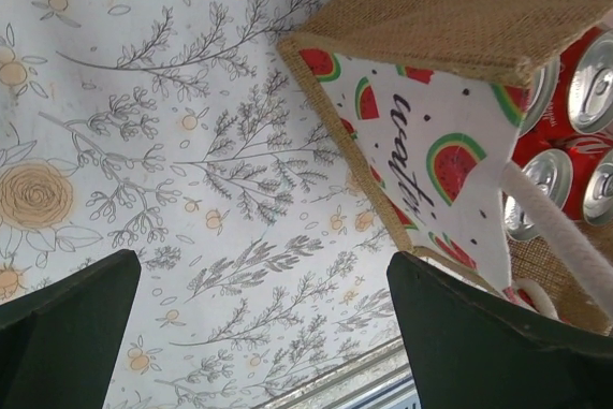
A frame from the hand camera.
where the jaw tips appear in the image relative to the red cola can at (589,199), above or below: below
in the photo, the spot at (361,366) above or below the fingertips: below
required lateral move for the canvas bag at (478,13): right
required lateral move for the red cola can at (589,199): right
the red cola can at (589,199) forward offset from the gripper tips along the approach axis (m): 0.08
